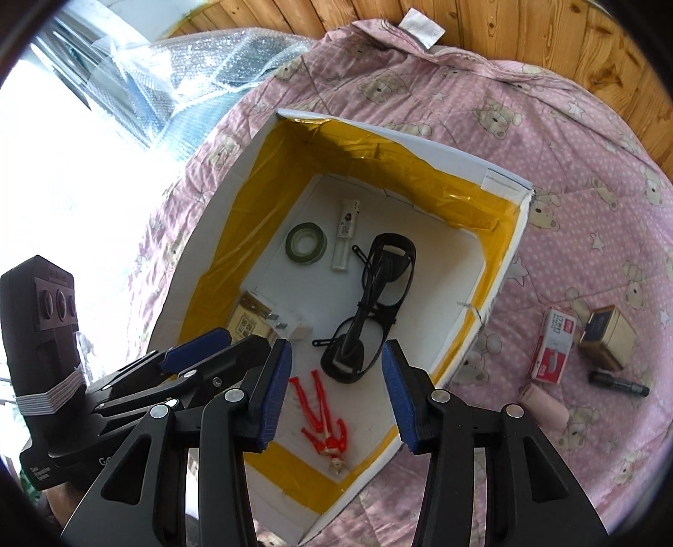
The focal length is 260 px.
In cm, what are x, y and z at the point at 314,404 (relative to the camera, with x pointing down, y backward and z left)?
(13.6, -25.7, 2.0)

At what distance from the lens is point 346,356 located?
0.759ft

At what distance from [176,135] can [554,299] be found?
2.745ft

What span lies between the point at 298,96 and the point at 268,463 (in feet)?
1.606

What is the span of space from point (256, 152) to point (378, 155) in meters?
0.111

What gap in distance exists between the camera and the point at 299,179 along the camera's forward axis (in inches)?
11.13

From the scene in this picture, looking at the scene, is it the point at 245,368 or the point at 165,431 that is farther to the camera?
the point at 245,368

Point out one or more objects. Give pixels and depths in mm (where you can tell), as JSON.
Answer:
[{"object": "pink roll", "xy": [543, 404]}, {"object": "green tape roll", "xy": [306, 243], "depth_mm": 291}, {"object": "quilt", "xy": [589, 211]}, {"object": "red-white staple box", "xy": [551, 351]}, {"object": "tissue pack", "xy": [248, 320], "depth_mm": 276}, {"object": "white charger", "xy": [290, 328], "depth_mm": 241}]

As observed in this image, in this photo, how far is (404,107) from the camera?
286 millimetres

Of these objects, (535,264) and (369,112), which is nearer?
(535,264)

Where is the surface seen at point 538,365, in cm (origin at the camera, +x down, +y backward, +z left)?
(8.2, -17.7, -19.3)

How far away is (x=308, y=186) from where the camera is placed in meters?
0.301

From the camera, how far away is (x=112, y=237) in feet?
1.777

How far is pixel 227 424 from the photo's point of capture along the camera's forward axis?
0.063 metres

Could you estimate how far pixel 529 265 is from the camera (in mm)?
212

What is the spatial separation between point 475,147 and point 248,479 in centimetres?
41.9

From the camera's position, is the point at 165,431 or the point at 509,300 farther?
the point at 509,300

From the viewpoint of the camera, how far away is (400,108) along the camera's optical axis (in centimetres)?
28.8
